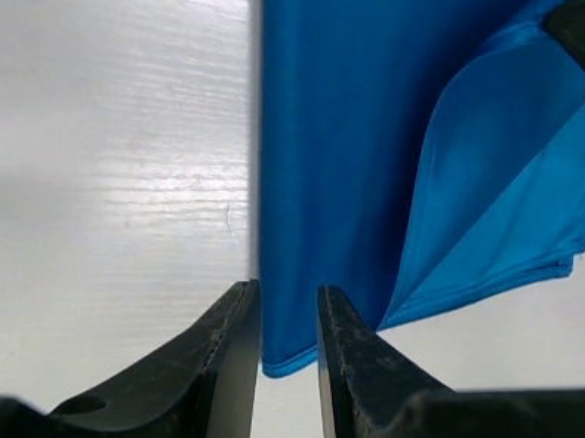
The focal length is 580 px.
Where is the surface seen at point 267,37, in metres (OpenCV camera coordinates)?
(-0.010, -0.070, 0.226)

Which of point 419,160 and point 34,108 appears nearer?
point 34,108

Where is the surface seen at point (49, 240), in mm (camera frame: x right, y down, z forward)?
(-90, 8, 216)

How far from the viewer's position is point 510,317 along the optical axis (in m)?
0.376

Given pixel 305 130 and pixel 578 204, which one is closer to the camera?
pixel 305 130

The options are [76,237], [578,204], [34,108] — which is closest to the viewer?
[34,108]

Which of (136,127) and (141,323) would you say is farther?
(141,323)

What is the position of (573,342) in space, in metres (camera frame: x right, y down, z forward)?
(0.214, 0.094, 0.430)

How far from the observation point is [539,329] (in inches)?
15.74

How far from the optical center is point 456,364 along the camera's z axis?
1.205 ft

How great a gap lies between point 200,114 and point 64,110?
49mm

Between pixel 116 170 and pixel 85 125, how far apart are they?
2.1 centimetres

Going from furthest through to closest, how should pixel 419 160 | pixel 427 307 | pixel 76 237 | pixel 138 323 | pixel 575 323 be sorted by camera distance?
pixel 575 323, pixel 427 307, pixel 419 160, pixel 138 323, pixel 76 237

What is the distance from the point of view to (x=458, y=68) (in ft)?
0.898

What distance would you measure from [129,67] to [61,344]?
112mm

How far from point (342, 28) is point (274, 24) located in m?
0.031

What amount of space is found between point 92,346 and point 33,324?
26mm

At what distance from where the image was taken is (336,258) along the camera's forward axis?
11.04 inches

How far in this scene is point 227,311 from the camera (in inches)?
4.65

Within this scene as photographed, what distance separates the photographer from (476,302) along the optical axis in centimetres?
35.3

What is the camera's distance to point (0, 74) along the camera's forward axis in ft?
0.618

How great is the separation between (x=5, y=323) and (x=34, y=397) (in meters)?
0.037

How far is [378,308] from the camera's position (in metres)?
0.307
